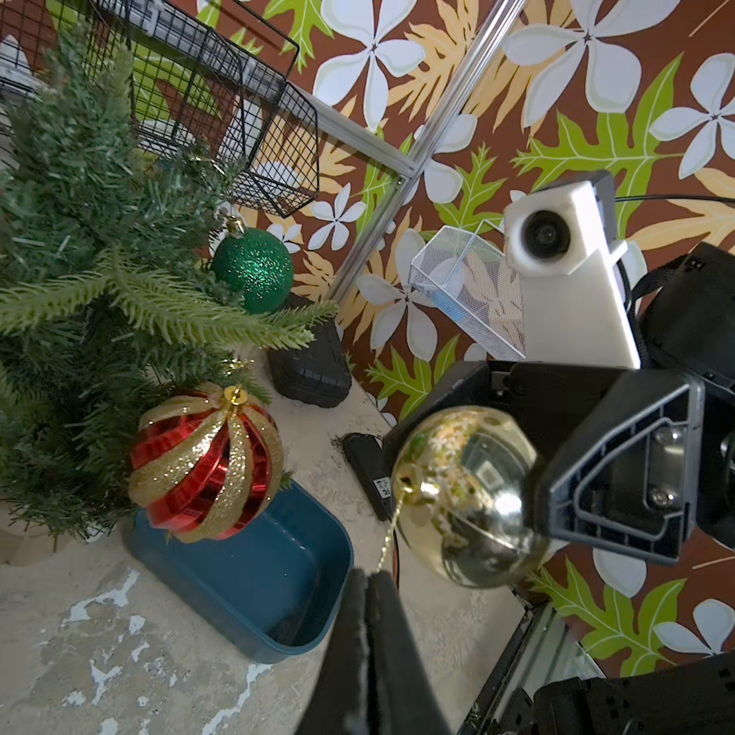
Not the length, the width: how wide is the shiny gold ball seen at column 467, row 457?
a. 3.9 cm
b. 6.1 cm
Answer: a. 3.9 cm
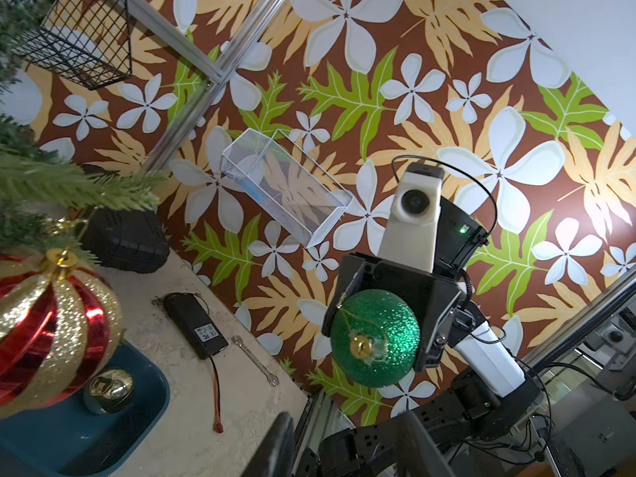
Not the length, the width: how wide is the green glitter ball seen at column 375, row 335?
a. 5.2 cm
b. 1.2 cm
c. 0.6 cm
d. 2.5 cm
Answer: a. 5.2 cm
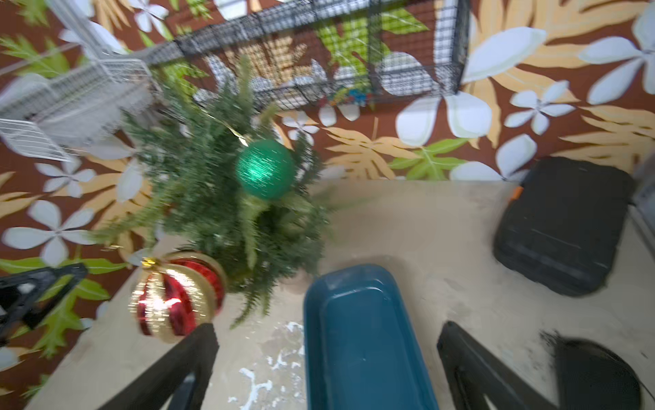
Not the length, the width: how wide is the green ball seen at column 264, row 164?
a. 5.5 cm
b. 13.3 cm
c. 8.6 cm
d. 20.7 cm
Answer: a. 5.5 cm
